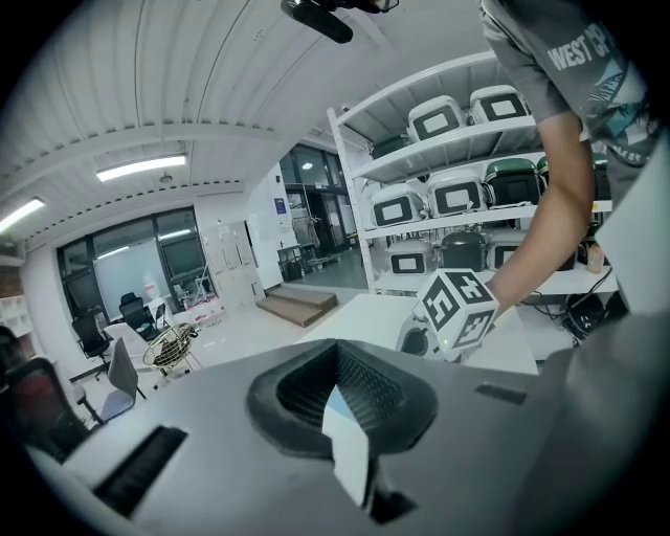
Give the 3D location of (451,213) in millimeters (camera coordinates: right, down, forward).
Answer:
(622, -277, 712)

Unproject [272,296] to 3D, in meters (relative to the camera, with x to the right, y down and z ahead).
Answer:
(-1.333, 0.683, 3.212)

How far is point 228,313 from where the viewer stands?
277.5 cm

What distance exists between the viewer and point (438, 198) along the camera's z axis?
732 mm

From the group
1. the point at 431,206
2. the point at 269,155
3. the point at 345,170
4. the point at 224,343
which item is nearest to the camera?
the point at 431,206

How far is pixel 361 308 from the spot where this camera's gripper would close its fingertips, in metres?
0.510

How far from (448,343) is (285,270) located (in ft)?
11.648

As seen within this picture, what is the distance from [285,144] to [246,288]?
278.8 centimetres

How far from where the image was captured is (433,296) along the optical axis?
0.178 m

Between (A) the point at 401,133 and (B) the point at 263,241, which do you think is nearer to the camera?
(A) the point at 401,133

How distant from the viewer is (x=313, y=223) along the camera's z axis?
201.42 inches

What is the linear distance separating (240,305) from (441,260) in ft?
11.306

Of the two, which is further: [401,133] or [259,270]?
[259,270]

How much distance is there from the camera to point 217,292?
2.742 meters

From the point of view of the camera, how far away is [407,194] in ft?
2.693

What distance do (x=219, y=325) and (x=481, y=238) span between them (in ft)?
12.390

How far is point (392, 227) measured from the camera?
917 millimetres

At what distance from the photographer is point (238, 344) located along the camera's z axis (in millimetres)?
1827

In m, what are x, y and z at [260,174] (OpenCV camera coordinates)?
(-1.548, -1.873, 2.831)

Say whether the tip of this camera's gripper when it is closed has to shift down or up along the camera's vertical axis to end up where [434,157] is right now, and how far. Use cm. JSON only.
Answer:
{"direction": "up", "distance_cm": 77.9}

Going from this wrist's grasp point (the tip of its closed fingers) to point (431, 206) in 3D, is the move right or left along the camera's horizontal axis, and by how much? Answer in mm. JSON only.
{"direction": "right", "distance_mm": 528}

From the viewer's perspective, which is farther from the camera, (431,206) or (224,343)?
(224,343)

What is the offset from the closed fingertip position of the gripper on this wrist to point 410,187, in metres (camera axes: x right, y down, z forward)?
(0.439, -0.509, 0.720)

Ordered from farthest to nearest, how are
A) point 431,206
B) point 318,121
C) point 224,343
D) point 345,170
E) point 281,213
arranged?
point 281,213 > point 224,343 > point 318,121 > point 345,170 > point 431,206

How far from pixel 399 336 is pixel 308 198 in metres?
5.632

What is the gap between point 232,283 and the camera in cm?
284.2

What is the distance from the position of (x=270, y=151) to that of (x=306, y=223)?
2.730 metres
